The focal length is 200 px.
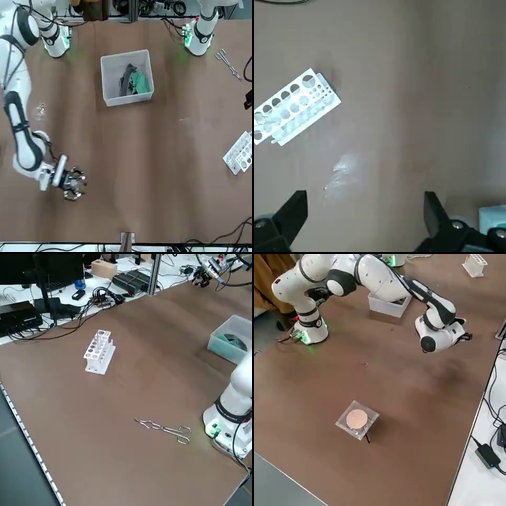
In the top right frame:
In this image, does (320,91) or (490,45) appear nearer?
(320,91)

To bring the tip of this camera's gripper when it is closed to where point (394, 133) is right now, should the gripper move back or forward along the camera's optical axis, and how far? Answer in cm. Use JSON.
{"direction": "forward", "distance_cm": 44.0}

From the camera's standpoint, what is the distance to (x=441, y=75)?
574 mm

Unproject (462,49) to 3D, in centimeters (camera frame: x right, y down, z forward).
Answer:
(22.7, -21.1, 56.5)

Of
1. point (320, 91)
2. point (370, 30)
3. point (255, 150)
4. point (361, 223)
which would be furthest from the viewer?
point (361, 223)

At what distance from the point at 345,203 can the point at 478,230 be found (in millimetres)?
434

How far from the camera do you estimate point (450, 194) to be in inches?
24.70

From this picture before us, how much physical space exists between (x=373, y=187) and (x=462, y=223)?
0.543 meters

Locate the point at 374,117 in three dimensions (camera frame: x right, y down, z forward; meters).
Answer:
(-0.015, -0.023, 0.587)

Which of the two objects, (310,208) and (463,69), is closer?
(463,69)

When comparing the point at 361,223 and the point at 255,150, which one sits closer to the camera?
the point at 255,150

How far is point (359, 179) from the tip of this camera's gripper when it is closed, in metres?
0.473

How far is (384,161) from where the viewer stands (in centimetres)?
60.7

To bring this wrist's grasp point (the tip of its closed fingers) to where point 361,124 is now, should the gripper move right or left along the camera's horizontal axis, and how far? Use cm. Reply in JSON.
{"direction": "left", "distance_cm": 4.4}

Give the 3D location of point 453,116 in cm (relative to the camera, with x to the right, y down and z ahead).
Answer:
(21.3, -2.8, 59.2)

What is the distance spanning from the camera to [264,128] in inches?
19.18

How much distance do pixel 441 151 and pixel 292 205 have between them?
1.783 feet

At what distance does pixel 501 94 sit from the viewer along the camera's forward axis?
0.586 meters

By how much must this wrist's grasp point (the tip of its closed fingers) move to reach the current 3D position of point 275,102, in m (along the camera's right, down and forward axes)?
(-0.244, -0.111, 0.334)

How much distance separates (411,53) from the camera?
56.4cm

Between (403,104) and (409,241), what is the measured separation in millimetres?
437

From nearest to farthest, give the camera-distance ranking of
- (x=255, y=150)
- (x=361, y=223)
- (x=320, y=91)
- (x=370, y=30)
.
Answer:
(x=320, y=91) < (x=370, y=30) < (x=255, y=150) < (x=361, y=223)

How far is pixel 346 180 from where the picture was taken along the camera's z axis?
0.612 meters

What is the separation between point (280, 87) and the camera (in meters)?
0.566

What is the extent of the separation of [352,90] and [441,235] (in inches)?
20.34

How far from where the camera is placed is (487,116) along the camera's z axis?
0.594 metres

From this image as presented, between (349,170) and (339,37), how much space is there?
37.8 centimetres
